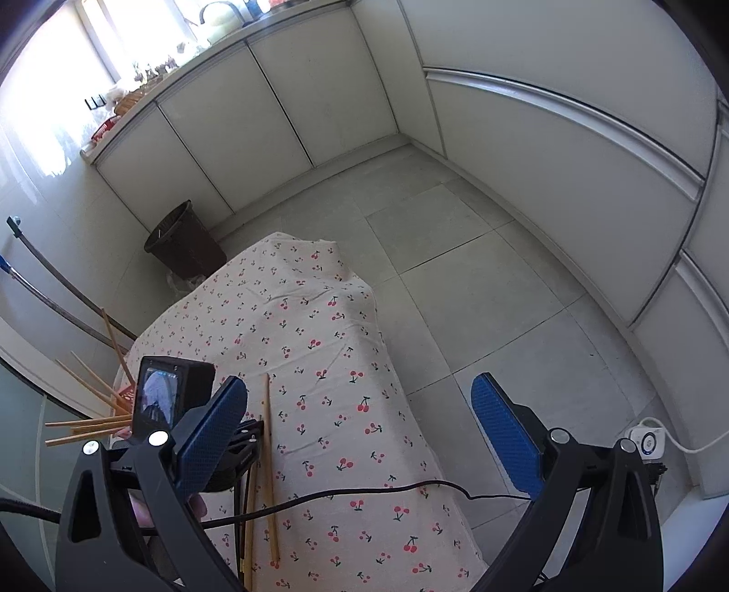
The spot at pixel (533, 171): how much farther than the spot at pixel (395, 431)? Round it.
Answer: Depth-wise, the spot at pixel (533, 171) exceeds the spot at pixel (395, 431) by 19 cm.
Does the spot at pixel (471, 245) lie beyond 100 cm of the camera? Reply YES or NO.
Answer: NO
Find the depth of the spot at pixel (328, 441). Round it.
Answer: The distance between the lens and the spot at pixel (328, 441) is 27 cm.
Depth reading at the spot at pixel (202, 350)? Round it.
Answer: The distance between the camera and the spot at pixel (202, 350) comes out to 41 cm.
